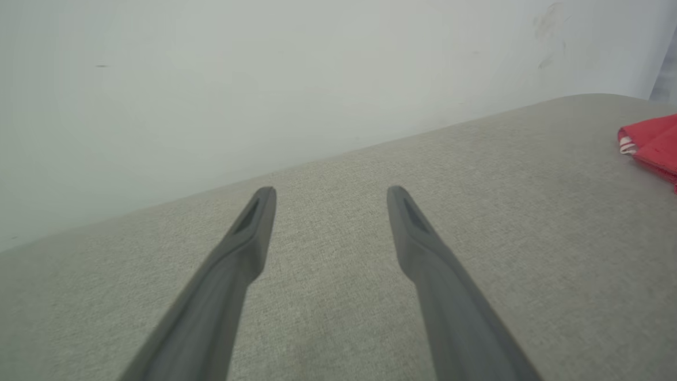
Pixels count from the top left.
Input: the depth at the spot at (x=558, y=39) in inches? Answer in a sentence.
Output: Seen from the camera, the spot at (x=558, y=39) lies at a depth of 23.4 inches.
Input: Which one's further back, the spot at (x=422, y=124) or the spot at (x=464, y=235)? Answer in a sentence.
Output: Of the two, the spot at (x=422, y=124) and the spot at (x=464, y=235), the farther is the spot at (x=422, y=124).
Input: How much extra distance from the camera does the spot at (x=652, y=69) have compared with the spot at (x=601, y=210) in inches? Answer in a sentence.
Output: Along the optical axis, the spot at (x=652, y=69) is offset behind the spot at (x=601, y=210) by 20.3 inches.
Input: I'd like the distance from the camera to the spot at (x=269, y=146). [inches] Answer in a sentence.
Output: The range from the camera to the spot at (x=269, y=146) is 20.4 inches.
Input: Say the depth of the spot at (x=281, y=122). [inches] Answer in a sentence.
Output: The spot at (x=281, y=122) appears at a camera distance of 19.8 inches.
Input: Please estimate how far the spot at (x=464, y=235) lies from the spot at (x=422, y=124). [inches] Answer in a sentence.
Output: Taking depth into account, the spot at (x=464, y=235) and the spot at (x=422, y=124) are 16.6 inches apart.
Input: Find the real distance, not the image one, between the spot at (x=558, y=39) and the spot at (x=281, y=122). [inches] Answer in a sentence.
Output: The distance of the spot at (x=558, y=39) from the spot at (x=281, y=122) is about 25.5 inches.
